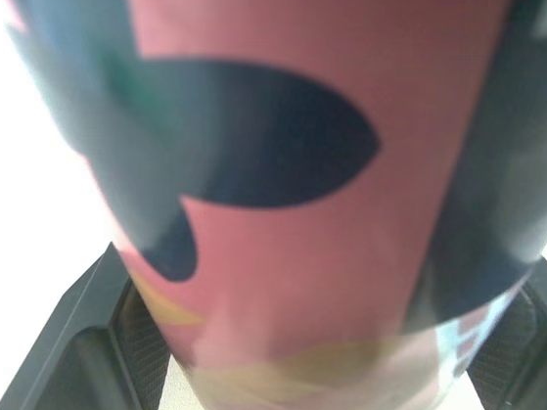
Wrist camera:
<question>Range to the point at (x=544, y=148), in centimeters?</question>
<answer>4.2 cm</answer>
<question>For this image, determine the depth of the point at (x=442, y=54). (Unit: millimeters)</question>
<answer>33 mm</answer>
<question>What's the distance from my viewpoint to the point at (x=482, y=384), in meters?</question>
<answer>0.071 m</answer>
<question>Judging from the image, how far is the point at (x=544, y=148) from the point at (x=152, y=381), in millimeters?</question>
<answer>69 mm</answer>
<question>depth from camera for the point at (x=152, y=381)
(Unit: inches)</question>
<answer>2.7 in</answer>
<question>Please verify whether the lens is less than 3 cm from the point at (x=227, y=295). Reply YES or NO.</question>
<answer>NO</answer>
